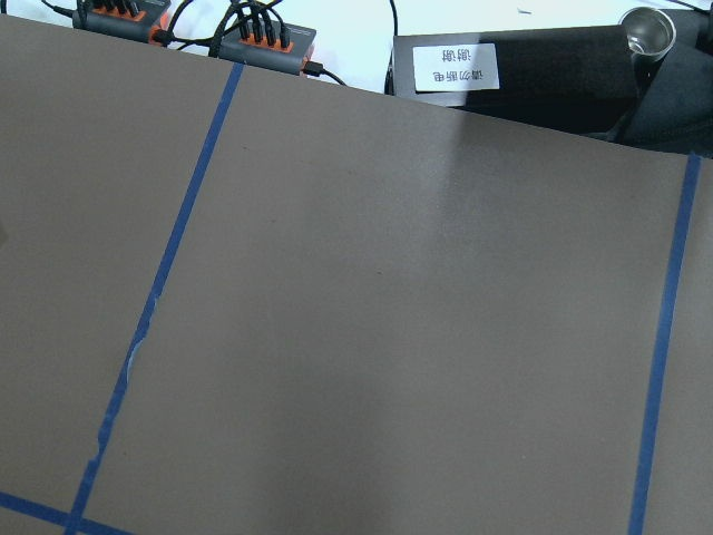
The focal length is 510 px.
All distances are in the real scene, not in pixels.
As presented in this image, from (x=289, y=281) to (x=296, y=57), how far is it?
26.7cm

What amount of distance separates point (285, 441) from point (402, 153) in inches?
10.08

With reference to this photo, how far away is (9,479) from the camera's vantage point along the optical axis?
0.396m

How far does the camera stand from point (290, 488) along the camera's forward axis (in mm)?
388

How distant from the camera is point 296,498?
0.386 m

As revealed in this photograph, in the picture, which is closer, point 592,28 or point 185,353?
point 185,353

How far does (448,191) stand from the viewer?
43.7 centimetres

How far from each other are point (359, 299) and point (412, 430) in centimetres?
11.0

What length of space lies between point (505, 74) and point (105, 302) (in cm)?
41.7

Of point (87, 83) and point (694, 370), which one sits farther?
point (87, 83)

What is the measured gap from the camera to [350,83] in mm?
576

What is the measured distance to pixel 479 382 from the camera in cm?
40.1

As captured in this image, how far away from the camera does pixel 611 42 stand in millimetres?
497

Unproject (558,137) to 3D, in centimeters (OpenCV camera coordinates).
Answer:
(17.3, -11.1, 44.4)

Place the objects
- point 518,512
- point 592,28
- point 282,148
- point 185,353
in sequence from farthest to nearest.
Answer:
point 592,28, point 282,148, point 185,353, point 518,512

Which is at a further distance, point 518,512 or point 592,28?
point 592,28

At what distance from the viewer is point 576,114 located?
0.506 metres

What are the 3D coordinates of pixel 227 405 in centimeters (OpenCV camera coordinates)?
(-10.2, 10.9, 40.3)

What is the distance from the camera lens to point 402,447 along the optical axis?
392mm

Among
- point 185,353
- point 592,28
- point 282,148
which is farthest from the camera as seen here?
point 592,28

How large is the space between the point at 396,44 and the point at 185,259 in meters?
0.290

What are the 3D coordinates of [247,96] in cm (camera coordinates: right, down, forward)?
(-9.9, -15.2, 46.3)

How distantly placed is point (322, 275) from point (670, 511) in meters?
0.313
